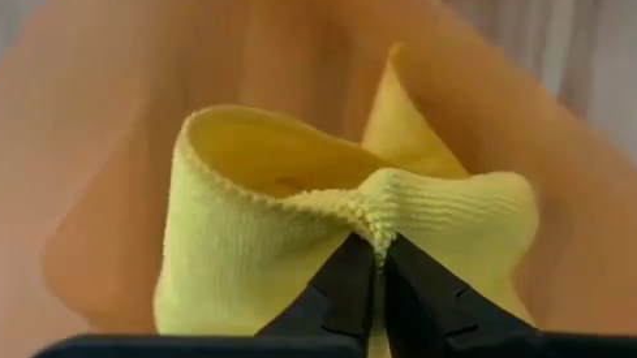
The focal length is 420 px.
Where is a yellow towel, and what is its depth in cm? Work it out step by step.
Pixel: (272, 171)
Edges: (169, 205), (530, 188)
Apparent size = √((530 - 169)² + (205 - 188)²) = 361 px
True size ≈ 10.6 cm
Distance = focal length × true size / apparent size = 420 × 10.6 / 361 = 12.3 cm
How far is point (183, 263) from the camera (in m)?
0.112
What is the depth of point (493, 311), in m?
0.066
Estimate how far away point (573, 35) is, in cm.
17.9
